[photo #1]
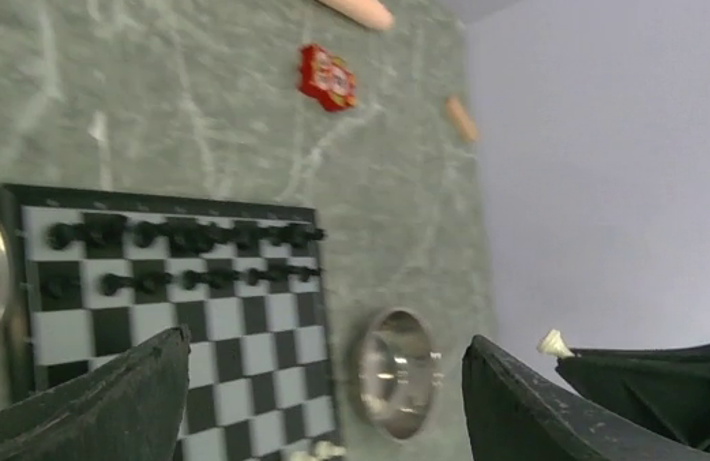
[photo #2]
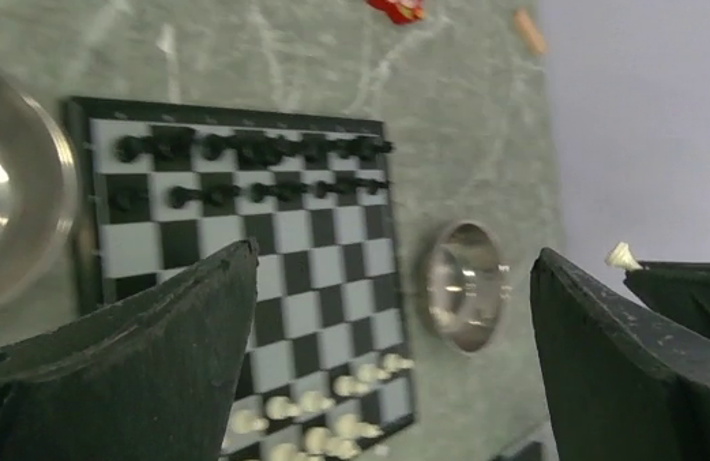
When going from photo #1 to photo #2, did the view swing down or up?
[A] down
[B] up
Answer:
A
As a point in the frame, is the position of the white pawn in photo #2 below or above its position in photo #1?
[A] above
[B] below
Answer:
A
